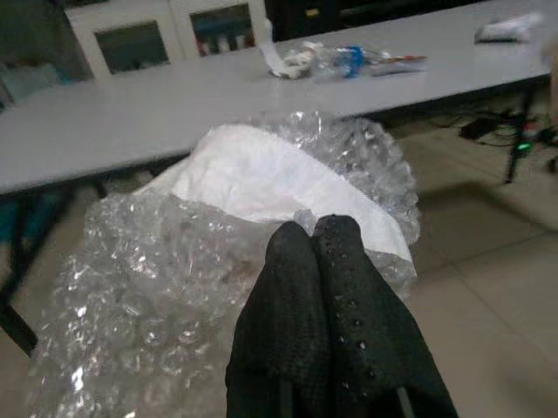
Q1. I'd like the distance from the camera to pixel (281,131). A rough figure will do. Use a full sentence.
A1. The range from the camera to pixel (281,131) is 14 cm.

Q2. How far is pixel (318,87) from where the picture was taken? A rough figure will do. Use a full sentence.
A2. From the lens, pixel (318,87) is about 60 cm away.

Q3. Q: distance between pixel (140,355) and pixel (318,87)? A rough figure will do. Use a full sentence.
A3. The 3D distance between pixel (140,355) and pixel (318,87) comes to 57 cm.

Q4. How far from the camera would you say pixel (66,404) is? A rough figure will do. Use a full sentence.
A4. The distance from the camera to pixel (66,404) is 9 cm.

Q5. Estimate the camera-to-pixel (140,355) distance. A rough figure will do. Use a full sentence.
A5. The depth of pixel (140,355) is 10 cm.

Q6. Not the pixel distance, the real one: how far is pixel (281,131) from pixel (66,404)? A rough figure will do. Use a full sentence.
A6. Pixel (281,131) and pixel (66,404) are 11 cm apart.

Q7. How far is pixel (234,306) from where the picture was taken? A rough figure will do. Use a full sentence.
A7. The z-distance from the camera to pixel (234,306) is 10 cm.

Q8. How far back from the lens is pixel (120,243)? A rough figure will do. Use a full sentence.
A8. Looking through the camera, pixel (120,243) is about 11 cm away.

